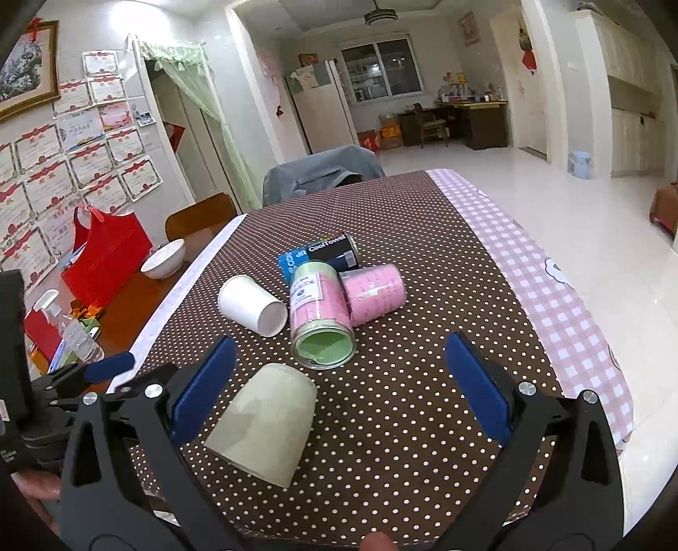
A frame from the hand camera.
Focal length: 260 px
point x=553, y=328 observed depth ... 21.3 centimetres
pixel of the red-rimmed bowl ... Not in view
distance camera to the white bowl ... 60.8 centimetres
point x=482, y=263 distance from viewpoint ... 33.5 centimetres
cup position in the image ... x=265, y=424
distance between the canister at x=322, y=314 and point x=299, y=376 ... 7.0 centimetres
